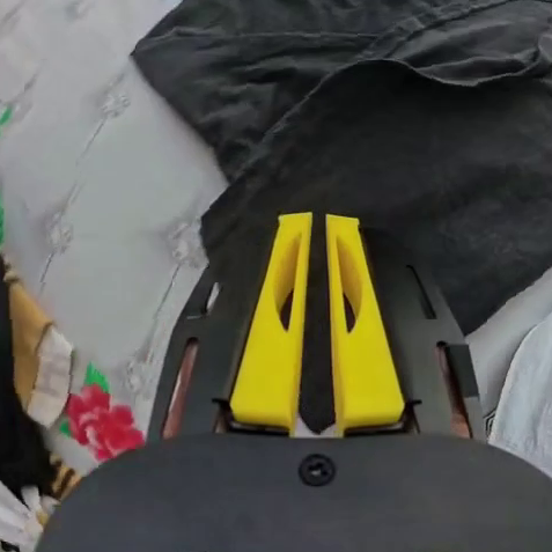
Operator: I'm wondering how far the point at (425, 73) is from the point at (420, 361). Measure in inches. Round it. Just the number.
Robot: 10
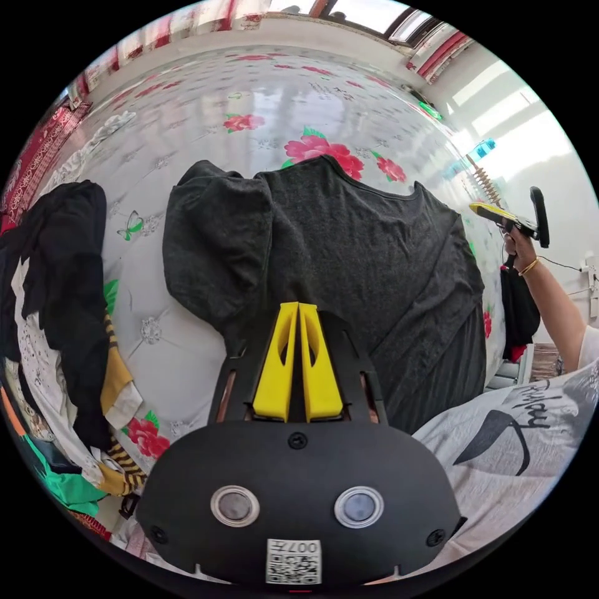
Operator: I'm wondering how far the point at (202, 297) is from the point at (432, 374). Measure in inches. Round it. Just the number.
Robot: 15
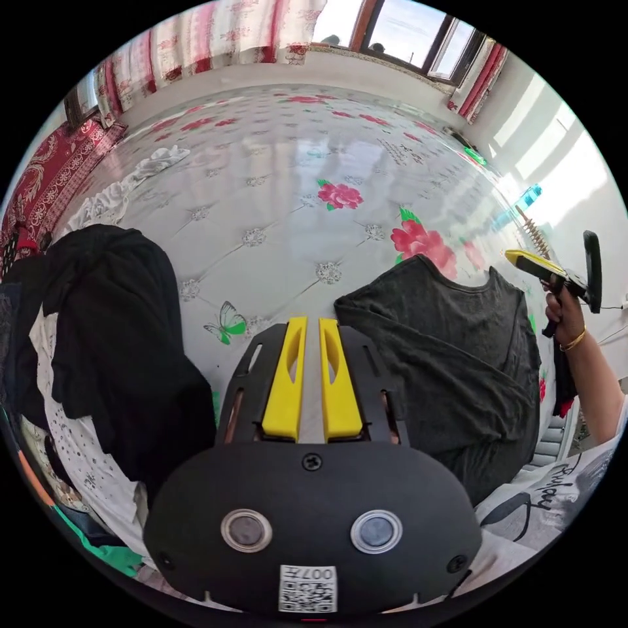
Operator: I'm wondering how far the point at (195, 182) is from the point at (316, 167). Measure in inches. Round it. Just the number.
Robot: 11
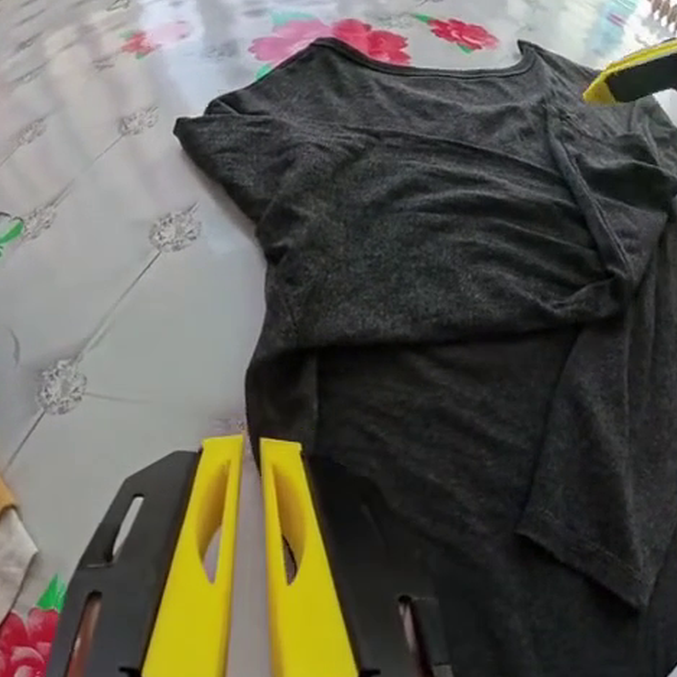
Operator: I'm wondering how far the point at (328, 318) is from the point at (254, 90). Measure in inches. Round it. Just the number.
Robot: 9
